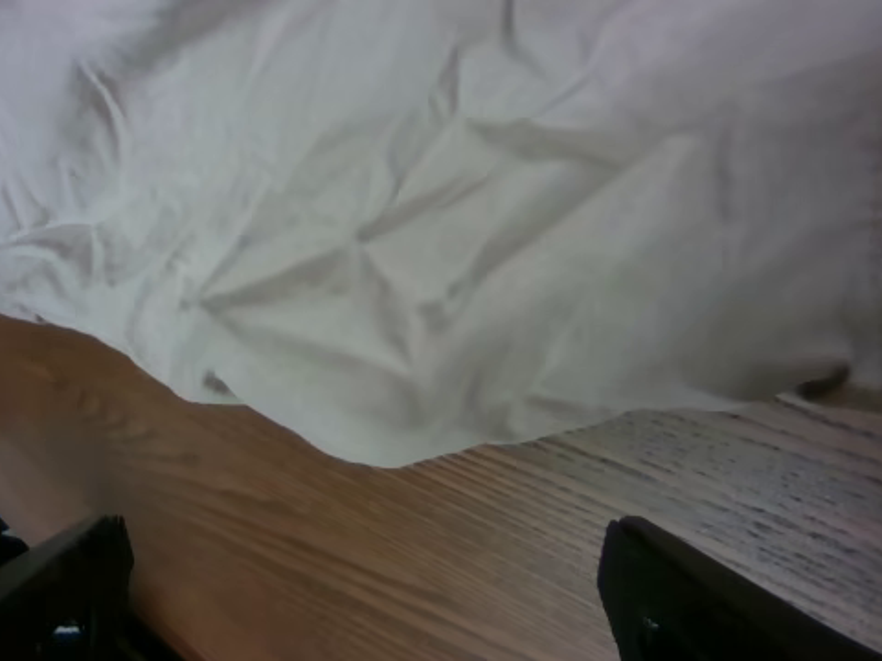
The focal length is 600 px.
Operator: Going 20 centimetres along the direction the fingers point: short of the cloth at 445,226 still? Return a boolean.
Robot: False
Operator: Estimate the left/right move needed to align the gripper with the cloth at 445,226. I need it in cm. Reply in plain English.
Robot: The left-right offset of the cloth at 445,226 with respect to the end effector is 2.6 centimetres right.
